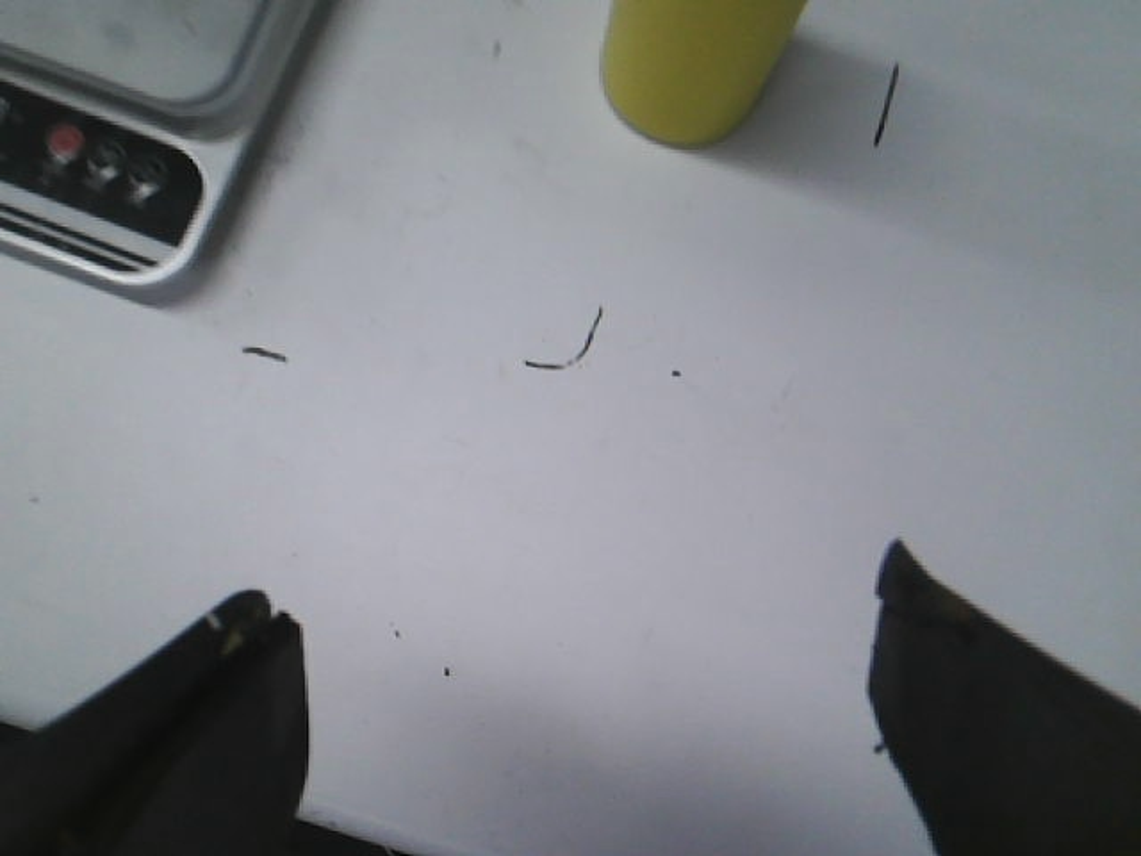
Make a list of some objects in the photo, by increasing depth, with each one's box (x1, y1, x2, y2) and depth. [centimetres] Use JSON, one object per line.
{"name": "silver kitchen scale", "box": [0, 0, 332, 296], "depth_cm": 30.3}
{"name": "yellow cylinder", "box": [603, 0, 806, 148], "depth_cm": 30.8}

